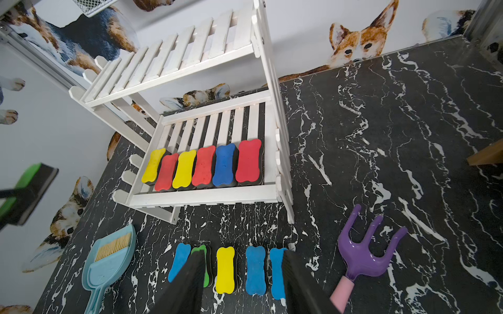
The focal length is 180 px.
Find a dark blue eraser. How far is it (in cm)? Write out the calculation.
Location: (226, 165)
Edge pixels: (224, 187), (226, 145)
Size in pixels = sqrt((226 - 224)^2 + (187 - 145)^2) = 42 px
Actual size ≈ 6.8 cm
Depth = focal length * actual size / size in pixels = 180 * 6.8 / 42 = 29.1 cm
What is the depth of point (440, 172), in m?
0.30
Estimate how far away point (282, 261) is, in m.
0.10
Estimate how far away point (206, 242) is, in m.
0.39
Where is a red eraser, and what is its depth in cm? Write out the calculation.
Location: (168, 166)
Edge pixels: (162, 190), (170, 154)
Size in pixels = sqrt((170 - 162)^2 + (190 - 154)^2) = 37 px
Actual size ≈ 6.6 cm
Depth = focal length * actual size / size in pixels = 180 * 6.6 / 37 = 32.1 cm
